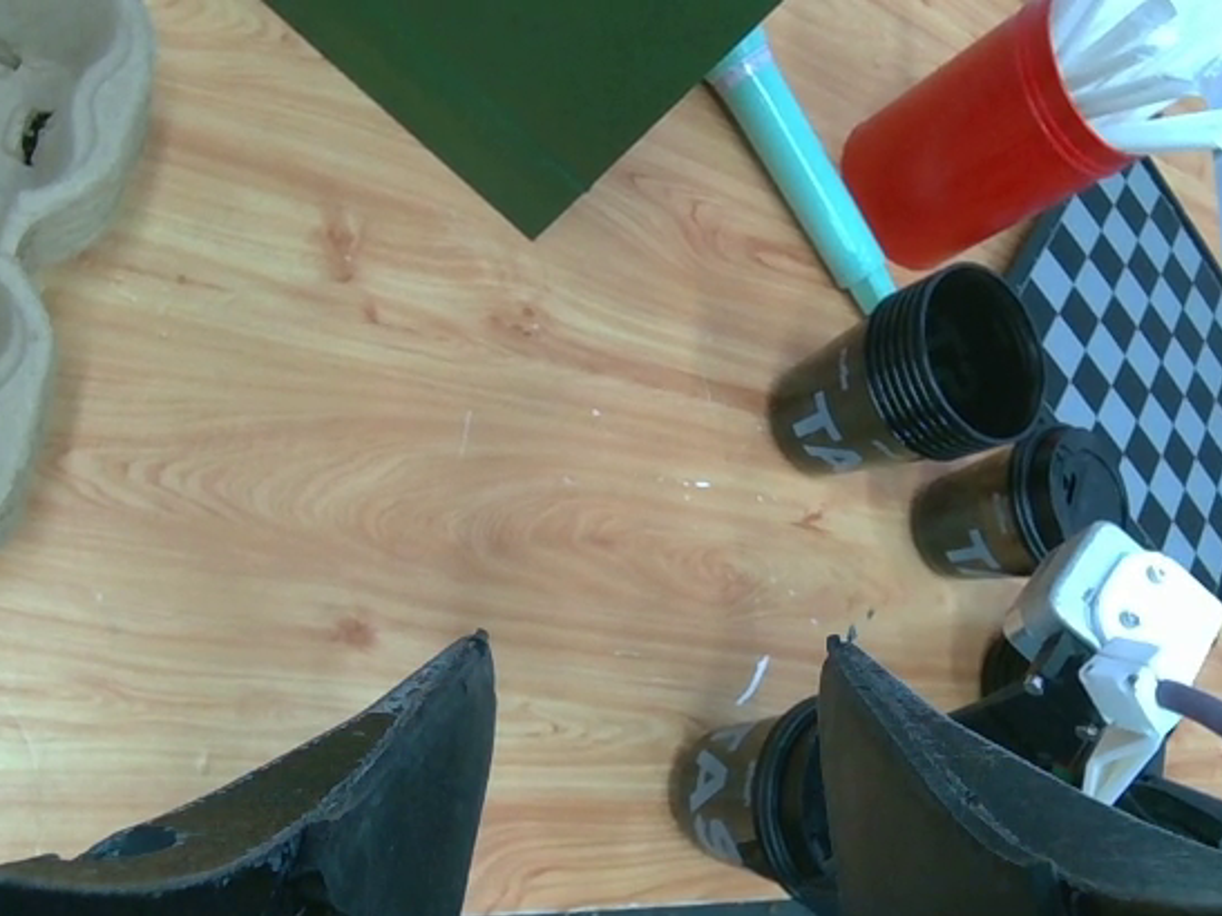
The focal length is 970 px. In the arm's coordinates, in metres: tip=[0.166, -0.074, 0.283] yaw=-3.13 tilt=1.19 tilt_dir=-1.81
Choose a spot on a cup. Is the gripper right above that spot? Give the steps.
Cup: at (921, 389)
Going straight down, the gripper lands at: (283, 724)
Error right in the image ≈ 0.238 m
Error up in the image ≈ 0.153 m
Image right, in the arm's axes = (cos(yaw), sin(yaw)) = (cos(-3.13), sin(-3.13)) = (-1.000, -0.012)
Image up, in the arm's axes = (-sin(yaw), cos(yaw)) = (0.012, -1.000)
Move = error right * image right + error up * image up = 0.238 * (-1.000, -0.012) + 0.153 * (0.012, -1.000) = (-0.236, -0.156) m
New position = tip + move = (0.166, -0.074) + (-0.236, -0.156) = (-0.070, -0.230) m
Length of the move = sqrt((-0.236)^2 + (-0.156)^2) = 0.283 m
Lined up (within 0.02 m)? 0.283 >= 0.02, so no
